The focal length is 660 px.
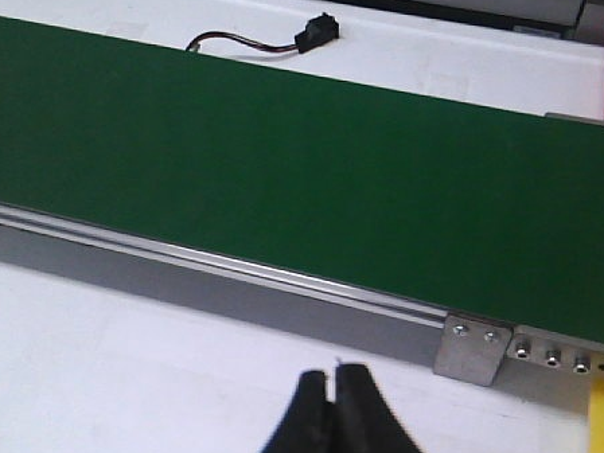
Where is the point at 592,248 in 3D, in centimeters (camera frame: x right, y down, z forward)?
(15.4, 1.1, 34.8)

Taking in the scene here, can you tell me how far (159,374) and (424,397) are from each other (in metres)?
0.156

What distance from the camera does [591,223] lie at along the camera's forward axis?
0.357 metres

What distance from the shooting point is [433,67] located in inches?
21.22

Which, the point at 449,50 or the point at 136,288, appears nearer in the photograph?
the point at 136,288

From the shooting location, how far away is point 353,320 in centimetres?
40.9

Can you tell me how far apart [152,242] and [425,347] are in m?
0.171

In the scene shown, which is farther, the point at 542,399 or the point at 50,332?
the point at 50,332

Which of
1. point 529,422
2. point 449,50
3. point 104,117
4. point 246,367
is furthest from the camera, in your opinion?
point 449,50

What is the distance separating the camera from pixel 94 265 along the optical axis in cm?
44.3

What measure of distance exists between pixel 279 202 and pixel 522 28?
12.53 inches

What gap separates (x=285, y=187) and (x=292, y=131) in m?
0.045

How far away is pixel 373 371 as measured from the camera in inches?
15.30

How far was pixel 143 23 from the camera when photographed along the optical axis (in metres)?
0.590

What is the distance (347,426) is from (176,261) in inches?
11.38

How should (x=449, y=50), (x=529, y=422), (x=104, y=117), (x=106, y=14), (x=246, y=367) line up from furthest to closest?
1. (x=106, y=14)
2. (x=449, y=50)
3. (x=104, y=117)
4. (x=246, y=367)
5. (x=529, y=422)

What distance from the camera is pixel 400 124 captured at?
1.337ft

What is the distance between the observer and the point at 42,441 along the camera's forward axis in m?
0.373

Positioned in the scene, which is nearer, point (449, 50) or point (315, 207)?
point (315, 207)

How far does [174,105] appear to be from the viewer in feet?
1.399

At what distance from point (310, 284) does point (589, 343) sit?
0.141 m

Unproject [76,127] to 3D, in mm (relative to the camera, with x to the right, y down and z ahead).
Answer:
(-140, -61, 419)

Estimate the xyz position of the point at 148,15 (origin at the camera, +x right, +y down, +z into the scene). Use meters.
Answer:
(-0.134, -0.186, 0.596)
